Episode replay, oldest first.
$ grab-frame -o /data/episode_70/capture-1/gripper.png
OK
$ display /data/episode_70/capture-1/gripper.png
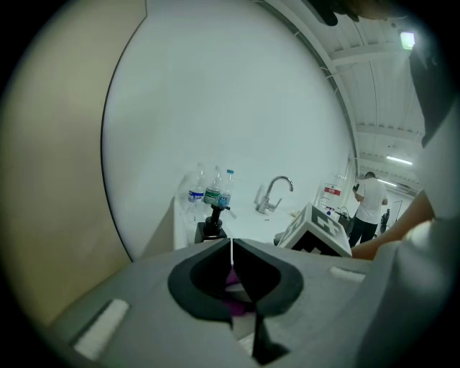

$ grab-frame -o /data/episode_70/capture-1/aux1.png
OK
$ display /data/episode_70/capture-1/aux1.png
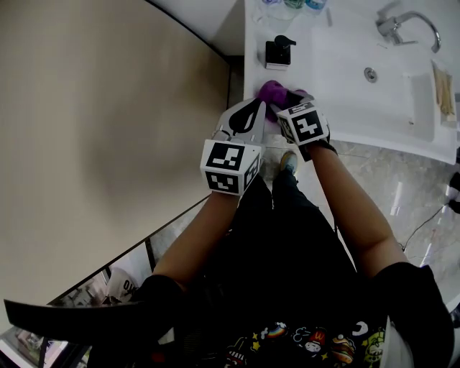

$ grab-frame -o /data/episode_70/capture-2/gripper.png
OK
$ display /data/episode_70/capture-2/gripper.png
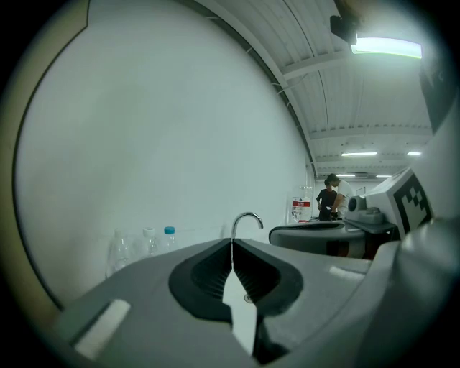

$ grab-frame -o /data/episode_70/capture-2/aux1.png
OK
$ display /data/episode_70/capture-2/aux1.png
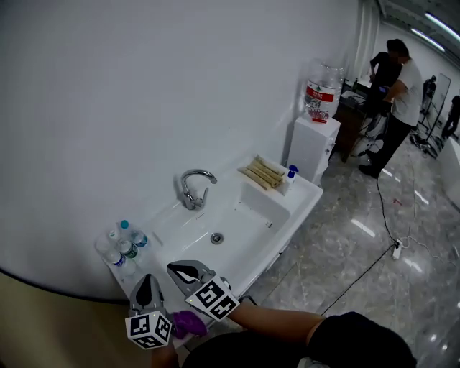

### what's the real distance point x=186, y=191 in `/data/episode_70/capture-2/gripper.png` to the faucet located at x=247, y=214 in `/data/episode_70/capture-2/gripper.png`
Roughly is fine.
about 30 cm

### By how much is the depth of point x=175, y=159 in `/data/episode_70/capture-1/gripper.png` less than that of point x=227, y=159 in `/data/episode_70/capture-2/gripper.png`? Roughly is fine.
12 cm

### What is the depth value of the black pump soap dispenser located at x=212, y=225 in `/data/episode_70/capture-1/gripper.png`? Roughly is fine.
about 26 cm

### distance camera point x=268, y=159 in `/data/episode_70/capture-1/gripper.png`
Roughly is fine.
about 68 cm

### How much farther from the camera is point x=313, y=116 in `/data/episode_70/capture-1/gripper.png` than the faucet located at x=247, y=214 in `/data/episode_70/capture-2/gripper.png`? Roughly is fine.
31 cm

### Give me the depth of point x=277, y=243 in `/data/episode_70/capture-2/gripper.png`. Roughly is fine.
about 11 cm

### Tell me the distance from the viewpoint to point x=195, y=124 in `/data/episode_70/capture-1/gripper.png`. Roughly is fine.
about 44 cm

